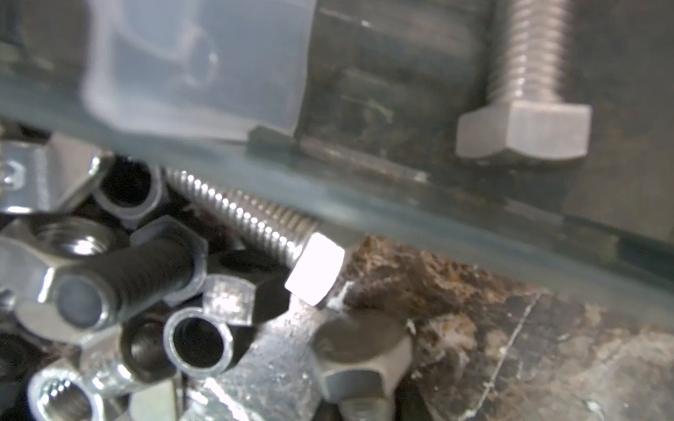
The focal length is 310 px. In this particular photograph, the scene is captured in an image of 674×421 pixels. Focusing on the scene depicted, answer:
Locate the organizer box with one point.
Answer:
(503, 238)

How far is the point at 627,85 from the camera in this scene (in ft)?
0.233

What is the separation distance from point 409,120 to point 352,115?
15 millimetres

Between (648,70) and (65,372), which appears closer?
(648,70)

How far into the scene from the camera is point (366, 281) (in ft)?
0.295

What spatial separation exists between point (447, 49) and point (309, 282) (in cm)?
6.3

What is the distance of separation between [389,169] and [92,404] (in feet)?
0.352

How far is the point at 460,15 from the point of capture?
7.5cm

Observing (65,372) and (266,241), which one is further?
(65,372)

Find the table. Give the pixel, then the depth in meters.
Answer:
(599, 409), 0.082 meters

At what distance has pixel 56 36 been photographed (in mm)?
95

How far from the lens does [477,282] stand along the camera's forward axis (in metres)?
0.084

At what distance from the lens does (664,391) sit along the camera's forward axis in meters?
0.078

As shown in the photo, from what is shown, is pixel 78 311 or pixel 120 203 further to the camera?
pixel 120 203

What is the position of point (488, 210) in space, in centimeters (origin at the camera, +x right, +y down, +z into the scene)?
(4.2, 0.0, 8.1)

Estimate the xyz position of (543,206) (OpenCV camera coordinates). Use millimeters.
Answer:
(56, -1, 78)

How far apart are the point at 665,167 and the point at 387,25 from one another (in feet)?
0.258

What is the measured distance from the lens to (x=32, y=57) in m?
0.097

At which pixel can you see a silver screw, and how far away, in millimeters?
(361, 361), 69 millimeters

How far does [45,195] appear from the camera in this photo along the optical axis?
8.5 cm
